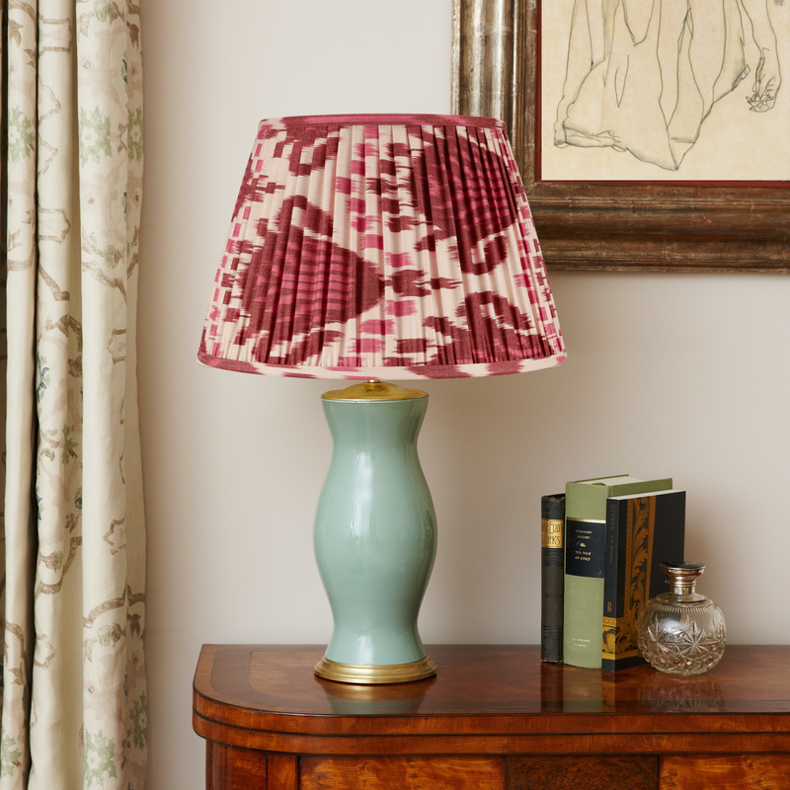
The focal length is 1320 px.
Operator: Tell me whether the black book with gold lettering at 637,566 is closer to the camera than the table lamp at 368,316. Write 1 for yes and 0 for no.
Robot: 0
Operator: Tell me whether the round brass base ring at 375,671 is closer to the camera than pixel 241,85. Write 1 for yes and 0 for no.
Robot: 1
Operator: Given 2.1 feet, is the green hardcover book at 591,560 nearer the camera than that? Write 1 for yes and 0 for no.
Robot: 0
Operator: i need the depth for pixel 401,58
Robot: around 5.8 feet
Operator: What is the distance between the camera and pixel 775,120?
Robot: around 5.8 feet
Operator: please estimate depth for pixel 301,507
Robot: around 5.9 feet
Operator: what is distance between the table lamp at 368,316 and the green hardcover book at 591,560
Robot: around 1.5 feet
